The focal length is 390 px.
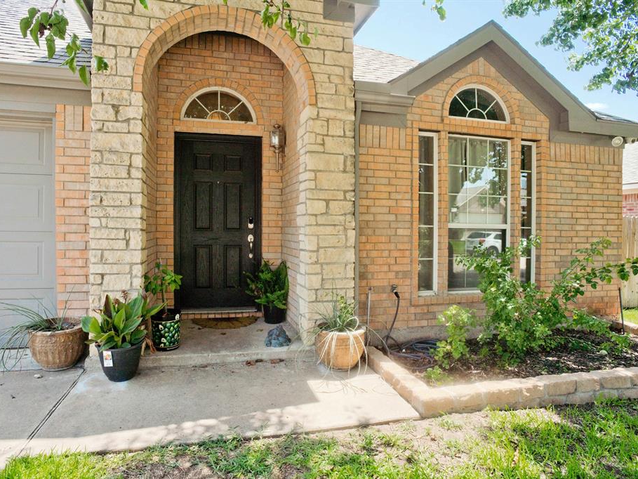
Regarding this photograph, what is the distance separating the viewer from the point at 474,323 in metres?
3.80

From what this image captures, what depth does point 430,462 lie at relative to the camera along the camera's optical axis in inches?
96.4

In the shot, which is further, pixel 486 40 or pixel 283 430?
pixel 486 40

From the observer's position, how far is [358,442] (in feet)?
8.72

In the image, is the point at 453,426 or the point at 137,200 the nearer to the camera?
the point at 453,426

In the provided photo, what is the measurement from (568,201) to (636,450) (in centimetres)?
368

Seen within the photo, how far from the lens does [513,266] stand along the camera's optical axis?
529cm

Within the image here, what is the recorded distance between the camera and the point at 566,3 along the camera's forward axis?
5589 mm

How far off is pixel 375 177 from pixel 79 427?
366 centimetres

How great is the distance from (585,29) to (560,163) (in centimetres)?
220

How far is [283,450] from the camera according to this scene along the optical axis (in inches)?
99.4

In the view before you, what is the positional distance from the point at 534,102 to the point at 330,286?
12.6 feet

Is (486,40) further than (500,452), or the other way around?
(486,40)

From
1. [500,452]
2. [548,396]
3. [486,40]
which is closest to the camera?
[500,452]

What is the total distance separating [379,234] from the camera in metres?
4.67

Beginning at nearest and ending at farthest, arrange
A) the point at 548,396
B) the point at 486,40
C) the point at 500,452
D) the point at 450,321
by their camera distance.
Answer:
the point at 500,452, the point at 548,396, the point at 450,321, the point at 486,40

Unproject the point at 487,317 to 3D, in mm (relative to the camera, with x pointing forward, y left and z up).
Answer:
(4209, -1783, -830)

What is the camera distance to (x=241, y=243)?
210 inches

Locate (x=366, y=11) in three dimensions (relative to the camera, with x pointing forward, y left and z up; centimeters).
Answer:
(431, -51, 249)

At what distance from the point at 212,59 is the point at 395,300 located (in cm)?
385

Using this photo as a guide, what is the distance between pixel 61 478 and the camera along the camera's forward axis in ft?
6.91

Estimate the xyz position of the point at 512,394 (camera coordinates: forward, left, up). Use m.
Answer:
(3.21, -1.55, -1.25)

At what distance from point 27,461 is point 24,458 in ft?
0.11
